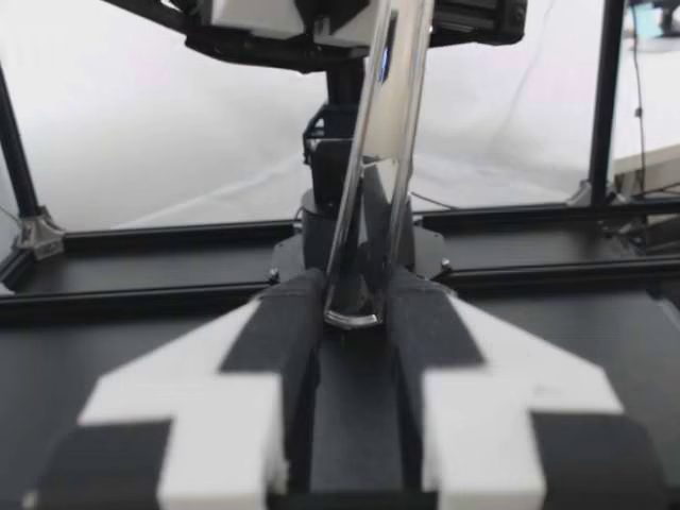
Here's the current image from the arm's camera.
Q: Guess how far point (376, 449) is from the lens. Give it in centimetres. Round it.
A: ~51 cm
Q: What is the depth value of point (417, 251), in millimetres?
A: ~754 mm
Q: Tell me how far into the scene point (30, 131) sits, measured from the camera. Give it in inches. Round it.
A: ~34 in
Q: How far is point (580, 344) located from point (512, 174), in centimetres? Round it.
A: ~39 cm
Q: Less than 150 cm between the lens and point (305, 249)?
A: yes
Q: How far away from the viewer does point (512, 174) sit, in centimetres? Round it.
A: ~96 cm
